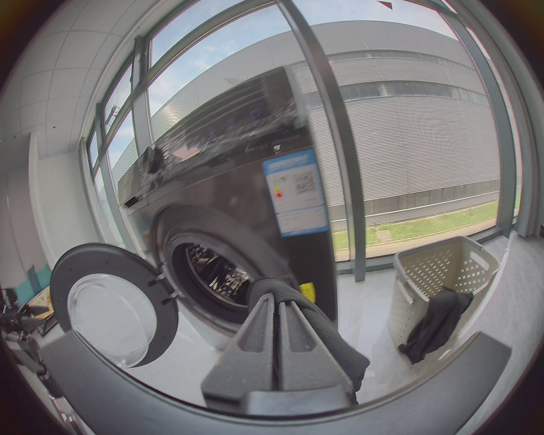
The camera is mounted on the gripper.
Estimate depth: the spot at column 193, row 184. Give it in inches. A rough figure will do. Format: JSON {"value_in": 9}
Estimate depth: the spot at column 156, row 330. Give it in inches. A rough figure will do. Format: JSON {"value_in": 13}
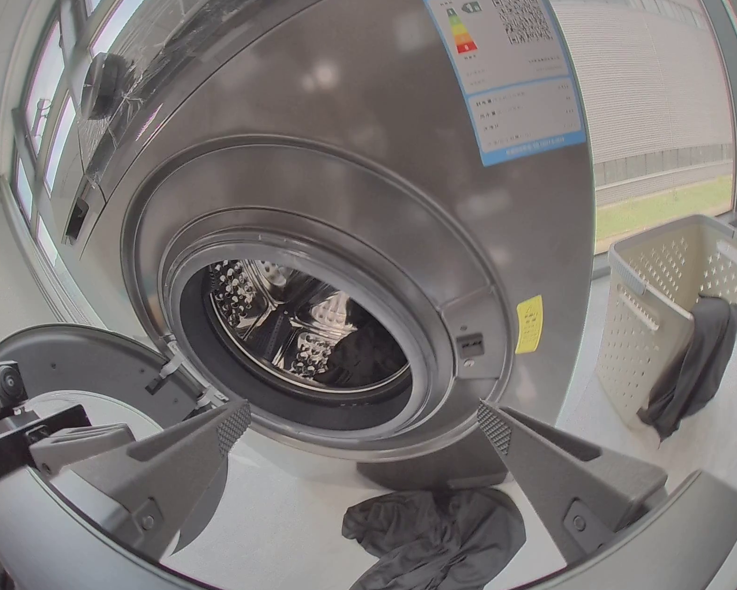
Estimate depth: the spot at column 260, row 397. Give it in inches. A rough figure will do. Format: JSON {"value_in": 14}
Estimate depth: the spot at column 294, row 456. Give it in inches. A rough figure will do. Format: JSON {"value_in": 17}
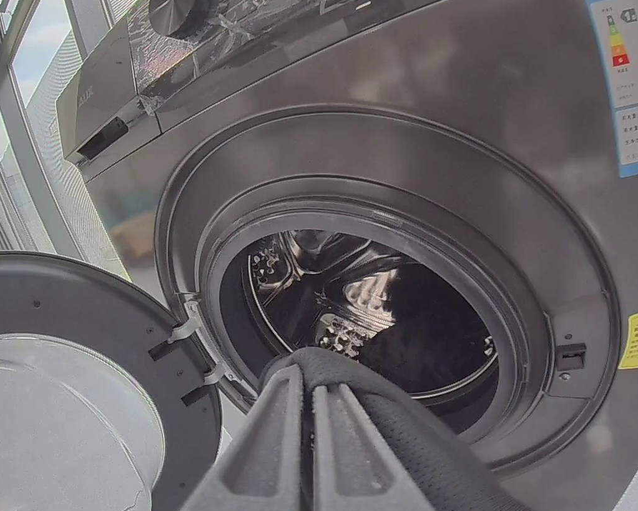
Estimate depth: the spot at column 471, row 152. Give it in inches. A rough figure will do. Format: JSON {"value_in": 7}
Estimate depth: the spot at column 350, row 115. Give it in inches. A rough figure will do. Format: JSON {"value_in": 7}
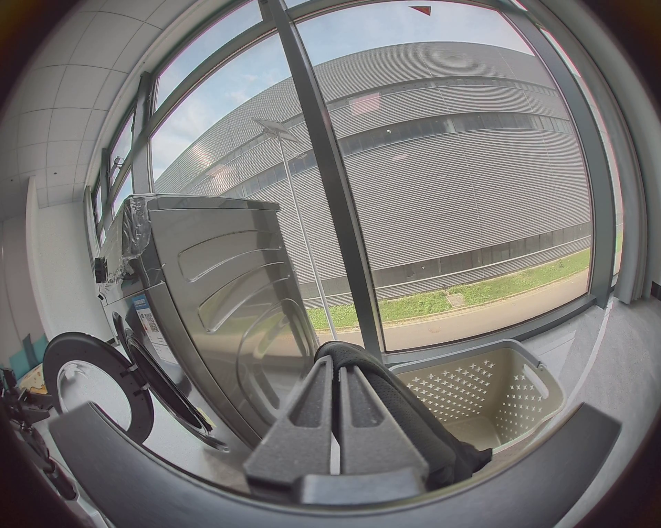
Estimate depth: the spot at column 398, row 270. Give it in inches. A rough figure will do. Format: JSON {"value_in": 29}
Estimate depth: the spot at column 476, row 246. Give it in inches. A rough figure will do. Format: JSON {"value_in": 24}
